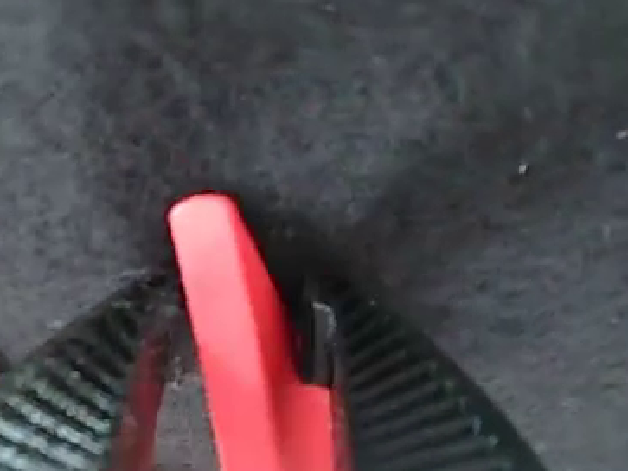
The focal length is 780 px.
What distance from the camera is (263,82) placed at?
88 mm

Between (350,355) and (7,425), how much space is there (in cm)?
4.4

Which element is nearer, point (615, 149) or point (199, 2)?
point (199, 2)

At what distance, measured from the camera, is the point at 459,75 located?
9.1 centimetres

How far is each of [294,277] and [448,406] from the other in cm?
2.9

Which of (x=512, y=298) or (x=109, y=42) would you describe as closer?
(x=109, y=42)

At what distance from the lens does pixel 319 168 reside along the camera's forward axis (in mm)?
99

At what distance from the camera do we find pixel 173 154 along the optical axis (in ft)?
0.312

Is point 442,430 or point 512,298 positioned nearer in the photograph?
point 442,430

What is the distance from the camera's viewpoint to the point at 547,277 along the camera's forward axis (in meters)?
0.121

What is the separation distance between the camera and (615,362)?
142 mm

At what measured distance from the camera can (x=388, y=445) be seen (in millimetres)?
93

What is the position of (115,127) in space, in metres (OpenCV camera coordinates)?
(-0.023, -0.013, 0.091)

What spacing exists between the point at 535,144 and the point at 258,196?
35 mm

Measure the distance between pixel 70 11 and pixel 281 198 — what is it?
0.037 metres

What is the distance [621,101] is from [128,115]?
2.31 inches

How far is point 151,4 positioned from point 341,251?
4.7cm

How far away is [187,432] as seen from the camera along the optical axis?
14.6 cm

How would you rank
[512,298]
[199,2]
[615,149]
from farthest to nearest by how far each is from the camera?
[512,298], [615,149], [199,2]

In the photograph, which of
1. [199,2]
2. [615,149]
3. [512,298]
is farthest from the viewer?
[512,298]

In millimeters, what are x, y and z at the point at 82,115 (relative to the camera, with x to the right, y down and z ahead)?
(-27, -14, 89)

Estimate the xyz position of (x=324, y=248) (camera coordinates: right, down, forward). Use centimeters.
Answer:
(0.1, 0.2, 11.1)

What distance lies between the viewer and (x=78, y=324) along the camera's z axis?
4.26 inches
